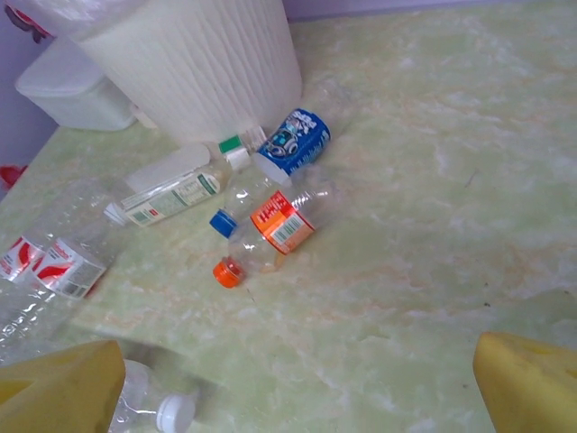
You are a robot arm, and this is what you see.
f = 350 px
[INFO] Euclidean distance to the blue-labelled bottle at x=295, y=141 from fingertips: 32.9 cm.
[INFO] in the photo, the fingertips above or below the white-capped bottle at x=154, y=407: Above.
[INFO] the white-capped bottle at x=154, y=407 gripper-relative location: Left: 12.7 cm; down: 21.9 cm; forward: 14.7 cm.
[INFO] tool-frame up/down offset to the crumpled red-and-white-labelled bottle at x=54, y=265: Down: 14.8 cm.
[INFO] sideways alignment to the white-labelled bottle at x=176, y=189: Left: 14.1 cm.
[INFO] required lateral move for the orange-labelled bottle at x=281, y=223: Left.
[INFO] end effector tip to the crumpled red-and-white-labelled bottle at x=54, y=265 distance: 41.6 cm.
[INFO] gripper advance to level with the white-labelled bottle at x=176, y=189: 33.0 cm.
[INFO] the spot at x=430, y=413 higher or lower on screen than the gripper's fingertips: Lower.
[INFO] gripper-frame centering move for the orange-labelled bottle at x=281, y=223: Left: 1.1 cm; down: 7.7 cm.
